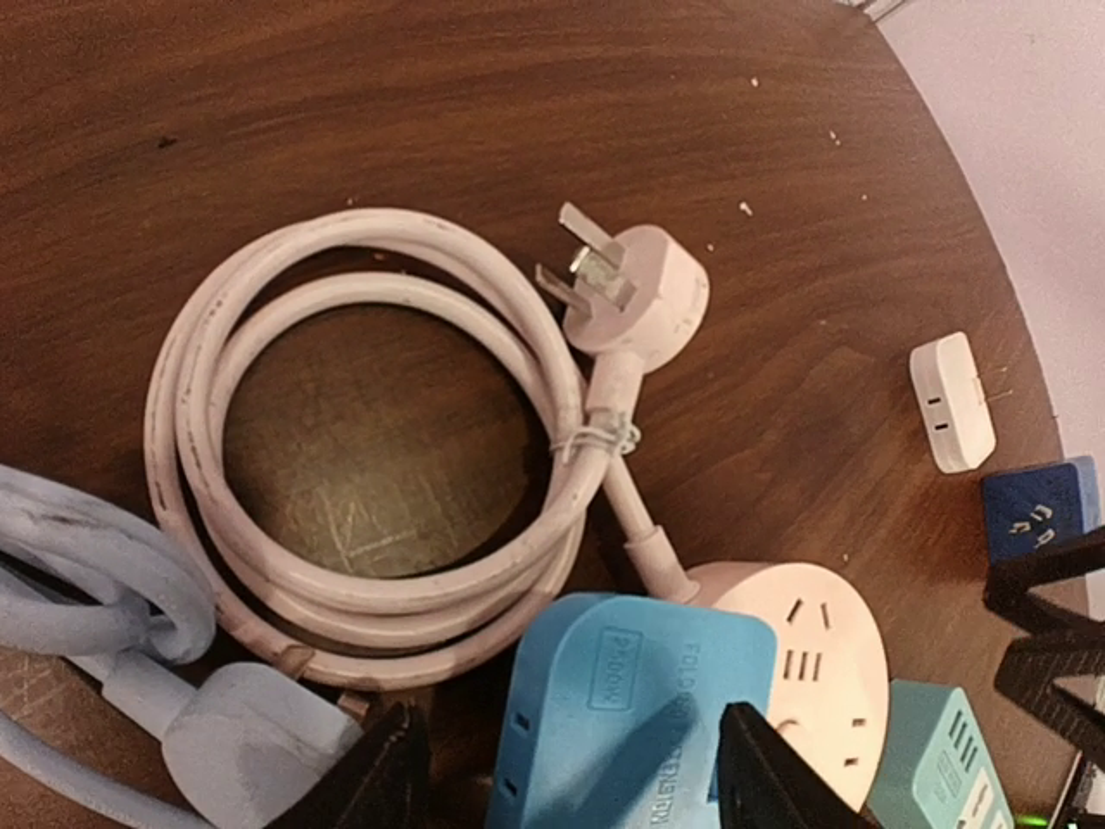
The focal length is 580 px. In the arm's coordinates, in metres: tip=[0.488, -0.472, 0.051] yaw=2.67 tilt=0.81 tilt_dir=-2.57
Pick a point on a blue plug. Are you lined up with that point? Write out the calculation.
Blue plug: pixel (629, 708)
Going straight down, the gripper lands at: (573, 733)
Offset right in the picture ≈ 0.008 m
Offset up in the picture ≈ 0.004 m
Picture right, in the arm's axes = (cos(yaw), sin(yaw)) = (cos(2.67), sin(2.67)) = (-0.891, 0.454)
Picture up, in the arm's axes = (-sin(yaw), cos(yaw)) = (-0.454, -0.891)
Move = offset right · picture right + offset up · picture up = 0.008 · (-0.891, 0.454) + 0.004 · (-0.454, -0.891) = (-0.009, 0.000) m
Goal = tip + move = (0.488, -0.472) + (-0.009, 0.000) = (0.479, -0.472) m
Distance to move = √((-0.009)² + 0.000²) = 0.009 m
Lined up (within 0.02 m)? 0.009 < 0.02, so yes
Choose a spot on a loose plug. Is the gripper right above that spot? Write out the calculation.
Loose plug: pixel (639, 296)
Going straight down, the gripper lands at: (573, 733)
Offset right in the picture ≈ 0.019 m
Offset up in the picture ≈ 0.090 m
Picture right, in the arm's axes = (cos(yaw), sin(yaw)) = (cos(2.67), sin(2.67)) = (-0.891, 0.454)
Picture up, in the arm's axes = (-sin(yaw), cos(yaw)) = (-0.454, -0.891)
Move = offset right · picture right + offset up · picture up = 0.019 · (-0.891, 0.454) + 0.090 · (-0.454, -0.891) = (-0.058, -0.072) m
Goal = tip + move = (0.488, -0.472) + (-0.058, -0.072) = (0.430, -0.544) m
Distance to move = √((-0.058)² + (-0.072)²) = 0.092 m
Lined up (within 0.02 m)? 0.092 ≥ 0.02, so no
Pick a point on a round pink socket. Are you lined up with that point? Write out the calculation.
Round pink socket: pixel (812, 657)
Going straight down, the gripper lands at: (573, 733)
Offset right in the picture ≈ 0.079 m
Offset up in the picture ≈ 0.004 m
Picture right, in the arm's axes = (cos(yaw), sin(yaw)) = (cos(2.67), sin(2.67)) = (-0.891, 0.454)
Picture up, in the arm's axes = (-sin(yaw), cos(yaw)) = (-0.454, -0.891)
Move = offset right · picture right + offset up · picture up = 0.079 · (-0.891, 0.454) + 0.004 · (-0.454, -0.891) = (-0.072, 0.032) m
Goal = tip + move = (0.488, -0.472) + (-0.072, 0.032) = (0.416, -0.440) m
Distance to move = √((-0.072)² + 0.032²) = 0.079 m
Lined up (within 0.02 m)? 0.079 ≥ 0.02, so no
